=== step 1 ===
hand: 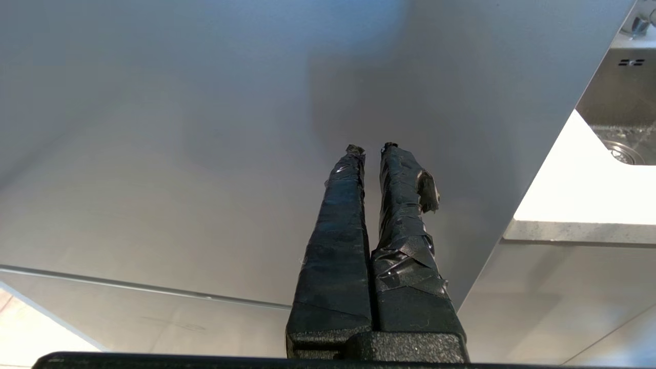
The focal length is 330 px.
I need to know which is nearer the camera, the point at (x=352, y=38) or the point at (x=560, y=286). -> point at (x=352, y=38)
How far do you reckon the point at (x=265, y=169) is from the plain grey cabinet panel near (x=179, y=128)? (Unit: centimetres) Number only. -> 5.7
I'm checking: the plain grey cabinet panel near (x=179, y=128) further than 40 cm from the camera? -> No
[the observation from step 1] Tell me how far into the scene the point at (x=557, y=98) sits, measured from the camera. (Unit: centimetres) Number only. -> 15.8
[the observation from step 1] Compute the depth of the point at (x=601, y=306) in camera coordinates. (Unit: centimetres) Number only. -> 54.3
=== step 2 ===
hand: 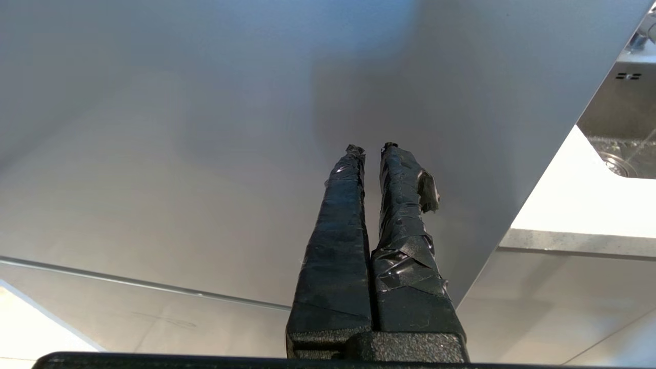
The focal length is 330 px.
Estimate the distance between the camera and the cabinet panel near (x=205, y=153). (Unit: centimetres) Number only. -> 21.1
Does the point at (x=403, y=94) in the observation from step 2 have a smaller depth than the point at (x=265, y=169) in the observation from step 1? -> Yes
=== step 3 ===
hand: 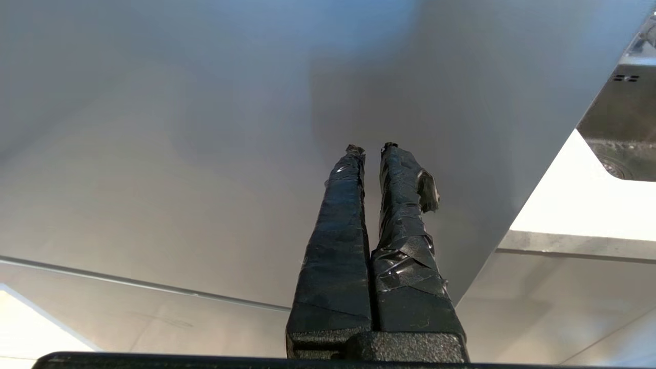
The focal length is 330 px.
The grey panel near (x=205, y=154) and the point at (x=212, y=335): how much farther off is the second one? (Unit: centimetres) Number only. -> 25.8
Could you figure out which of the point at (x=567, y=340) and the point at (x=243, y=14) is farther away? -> point at (x=567, y=340)
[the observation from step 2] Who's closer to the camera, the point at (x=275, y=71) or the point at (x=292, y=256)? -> point at (x=275, y=71)
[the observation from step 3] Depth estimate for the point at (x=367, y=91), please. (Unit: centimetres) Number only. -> 16.3
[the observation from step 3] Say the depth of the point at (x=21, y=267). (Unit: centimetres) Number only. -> 38.6
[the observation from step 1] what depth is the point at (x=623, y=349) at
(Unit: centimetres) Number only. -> 67.2
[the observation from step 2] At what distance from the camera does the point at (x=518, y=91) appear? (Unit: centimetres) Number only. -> 15.5
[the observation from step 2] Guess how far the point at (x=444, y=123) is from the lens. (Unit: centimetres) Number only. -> 17.2
